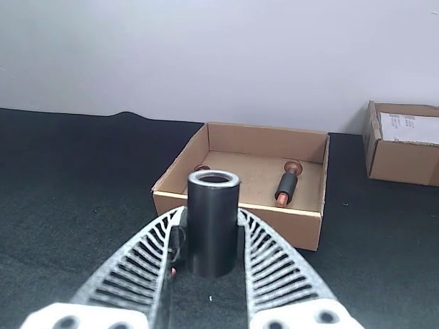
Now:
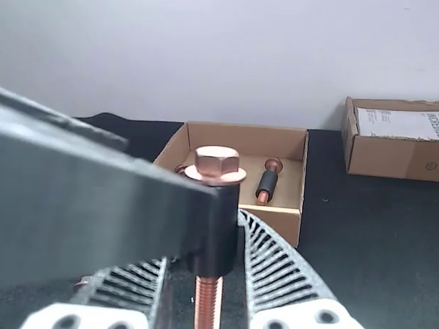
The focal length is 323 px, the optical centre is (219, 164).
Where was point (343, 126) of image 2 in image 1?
[365, 130]
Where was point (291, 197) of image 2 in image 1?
[311, 200]
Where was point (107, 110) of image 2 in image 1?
[127, 109]
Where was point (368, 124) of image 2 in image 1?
[391, 129]
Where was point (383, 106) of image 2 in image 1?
[406, 111]
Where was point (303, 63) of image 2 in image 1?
[326, 66]
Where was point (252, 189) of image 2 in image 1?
[271, 191]
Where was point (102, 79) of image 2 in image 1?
[125, 79]
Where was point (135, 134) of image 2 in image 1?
[156, 133]
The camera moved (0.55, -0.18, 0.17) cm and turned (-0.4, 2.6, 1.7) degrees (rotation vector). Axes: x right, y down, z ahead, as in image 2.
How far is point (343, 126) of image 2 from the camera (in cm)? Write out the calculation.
In image 1: (365, 130)
Lens distortion: small
Without the rotation = (365, 130) rotated by (0.4, -2.6, -1.7) degrees = (347, 124)
Parallax in x = 347 - 343 = 4 px, too small to triangulate
Estimated depth ~ 44.3 cm
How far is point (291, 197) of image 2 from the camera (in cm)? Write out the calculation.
In image 1: (311, 200)
Lens distortion: small
Without the rotation = (311, 200) rotated by (0.4, -2.6, -1.7) degrees = (296, 195)
Parallax in x = 296 - 291 = 5 px, too small to triangulate
Estimated depth ~ 34.7 cm
